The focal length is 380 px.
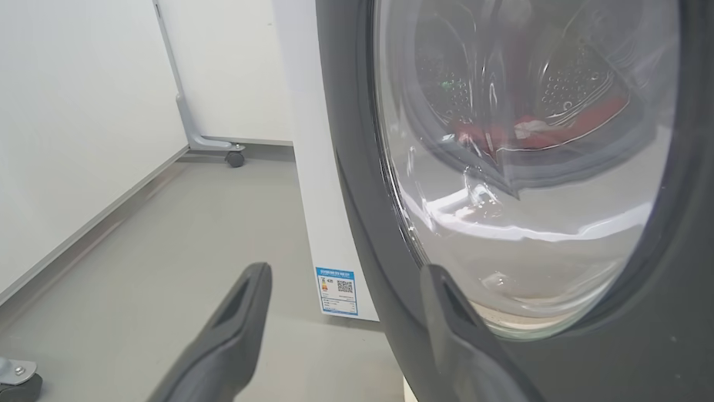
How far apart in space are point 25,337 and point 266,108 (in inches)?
30.40

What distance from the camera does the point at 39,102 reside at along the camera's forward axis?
74.1 centimetres

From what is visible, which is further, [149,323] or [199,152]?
[199,152]

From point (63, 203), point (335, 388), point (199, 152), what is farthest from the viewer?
point (199, 152)

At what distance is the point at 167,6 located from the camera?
39.22 inches

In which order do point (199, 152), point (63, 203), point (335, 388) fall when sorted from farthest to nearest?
point (199, 152) → point (63, 203) → point (335, 388)

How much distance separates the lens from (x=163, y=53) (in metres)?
1.062

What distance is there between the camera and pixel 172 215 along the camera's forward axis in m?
0.975

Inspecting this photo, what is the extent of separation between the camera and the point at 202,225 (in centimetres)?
92.2

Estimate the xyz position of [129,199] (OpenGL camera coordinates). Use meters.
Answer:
(-0.656, 0.003, -1.063)

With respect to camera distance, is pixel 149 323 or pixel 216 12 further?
pixel 216 12

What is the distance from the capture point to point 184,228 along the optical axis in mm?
918

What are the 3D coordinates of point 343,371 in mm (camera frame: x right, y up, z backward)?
(-22, -266, -573)

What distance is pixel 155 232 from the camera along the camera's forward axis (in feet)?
3.007

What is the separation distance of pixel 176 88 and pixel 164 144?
0.176 meters

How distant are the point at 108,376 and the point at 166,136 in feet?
2.354

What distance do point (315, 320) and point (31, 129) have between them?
683mm

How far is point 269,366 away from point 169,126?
82.7cm

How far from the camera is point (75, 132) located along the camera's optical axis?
825 mm

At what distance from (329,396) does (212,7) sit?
37.86 inches

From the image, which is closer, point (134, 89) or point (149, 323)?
point (149, 323)

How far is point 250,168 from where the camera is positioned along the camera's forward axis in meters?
1.150

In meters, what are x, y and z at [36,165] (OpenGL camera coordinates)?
(-0.657, 0.074, -0.744)
